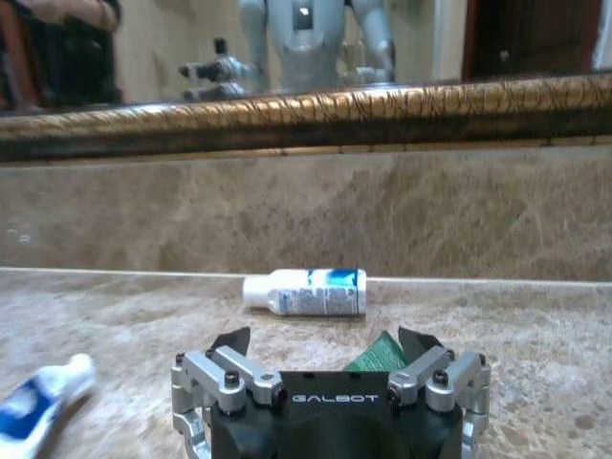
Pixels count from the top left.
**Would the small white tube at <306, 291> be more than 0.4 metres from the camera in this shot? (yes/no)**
no

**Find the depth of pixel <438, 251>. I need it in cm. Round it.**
around 39 centimetres

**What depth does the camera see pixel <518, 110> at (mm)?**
around 327 millimetres

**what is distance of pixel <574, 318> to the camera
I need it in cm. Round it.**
around 32 centimetres

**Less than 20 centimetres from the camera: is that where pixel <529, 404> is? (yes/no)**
no

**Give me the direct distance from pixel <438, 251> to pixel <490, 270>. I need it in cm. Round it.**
around 7 centimetres

